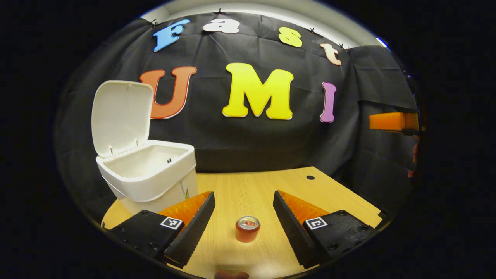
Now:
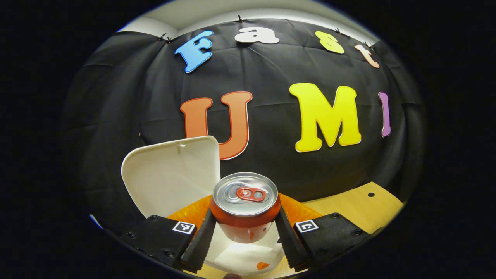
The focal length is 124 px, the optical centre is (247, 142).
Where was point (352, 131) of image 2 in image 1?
[281, 107]
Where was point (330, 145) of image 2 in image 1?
[256, 114]
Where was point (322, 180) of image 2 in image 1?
[249, 147]
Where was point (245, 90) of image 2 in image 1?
[192, 66]
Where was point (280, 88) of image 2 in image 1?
[220, 66]
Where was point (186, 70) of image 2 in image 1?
[155, 49]
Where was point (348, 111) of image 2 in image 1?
[279, 89]
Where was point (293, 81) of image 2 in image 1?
[232, 61]
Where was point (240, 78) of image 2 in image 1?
[192, 57]
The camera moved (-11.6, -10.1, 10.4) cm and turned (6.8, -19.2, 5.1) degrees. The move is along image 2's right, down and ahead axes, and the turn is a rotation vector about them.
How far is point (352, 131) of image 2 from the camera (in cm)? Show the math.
In image 1: (281, 107)
Lens distortion: too large to triangulate
Depth by eye ≈ 38.5 cm
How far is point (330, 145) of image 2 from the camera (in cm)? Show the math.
In image 1: (256, 114)
Lens distortion: too large to triangulate
Depth by eye ≈ 40.8 cm
